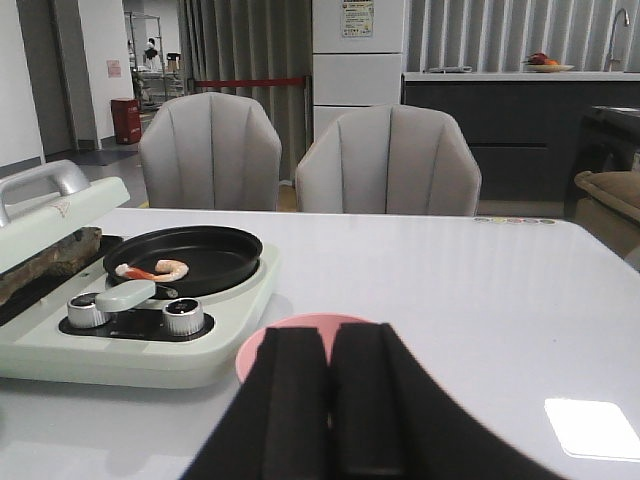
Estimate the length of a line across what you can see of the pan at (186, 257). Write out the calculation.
Physical span ≈ 15.7 cm
Edge pixels: (104, 262), (259, 262)
Span in the image = 259 − 104 = 155 px
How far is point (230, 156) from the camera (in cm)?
178.9
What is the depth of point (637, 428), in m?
0.384
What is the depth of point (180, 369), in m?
0.385
